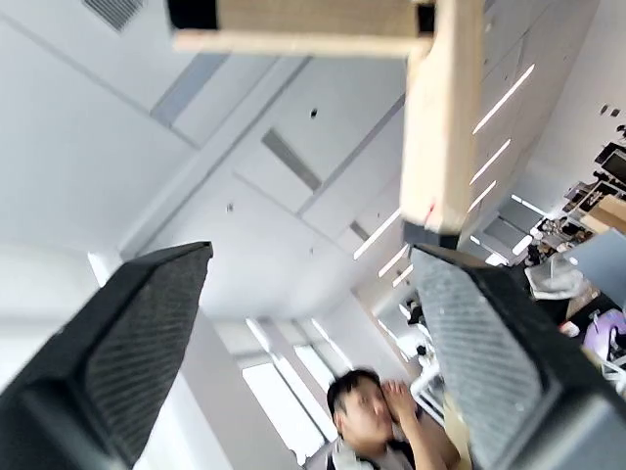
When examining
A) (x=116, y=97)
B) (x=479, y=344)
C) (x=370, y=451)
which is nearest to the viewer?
(x=479, y=344)

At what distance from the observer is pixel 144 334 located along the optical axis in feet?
0.208

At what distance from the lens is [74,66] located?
3.592 feet

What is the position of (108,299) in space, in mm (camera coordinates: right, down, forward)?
(-41, 11, 60)

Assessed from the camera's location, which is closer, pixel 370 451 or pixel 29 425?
pixel 29 425

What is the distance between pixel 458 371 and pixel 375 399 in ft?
3.388

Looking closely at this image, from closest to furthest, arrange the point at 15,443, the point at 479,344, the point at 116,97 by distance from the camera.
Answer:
the point at 15,443 → the point at 479,344 → the point at 116,97

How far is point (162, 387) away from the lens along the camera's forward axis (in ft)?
0.238

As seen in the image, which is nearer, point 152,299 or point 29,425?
point 29,425

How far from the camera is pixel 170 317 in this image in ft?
0.239

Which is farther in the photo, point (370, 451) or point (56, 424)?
point (370, 451)

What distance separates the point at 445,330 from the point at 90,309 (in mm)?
80

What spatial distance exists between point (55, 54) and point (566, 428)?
5.058 feet

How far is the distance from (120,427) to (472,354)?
0.075 meters

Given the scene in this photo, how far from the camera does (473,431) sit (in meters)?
0.067

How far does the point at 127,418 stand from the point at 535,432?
0.254 feet

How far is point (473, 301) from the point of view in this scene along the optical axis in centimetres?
6.5

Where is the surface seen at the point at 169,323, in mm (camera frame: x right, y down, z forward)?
(-34, 20, 73)

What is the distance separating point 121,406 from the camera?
5.8cm

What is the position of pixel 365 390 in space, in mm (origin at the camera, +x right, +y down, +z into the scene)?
(181, 489, 984)

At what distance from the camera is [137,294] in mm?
61

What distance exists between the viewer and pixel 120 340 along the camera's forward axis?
57 mm

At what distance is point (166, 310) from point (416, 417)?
111.9cm
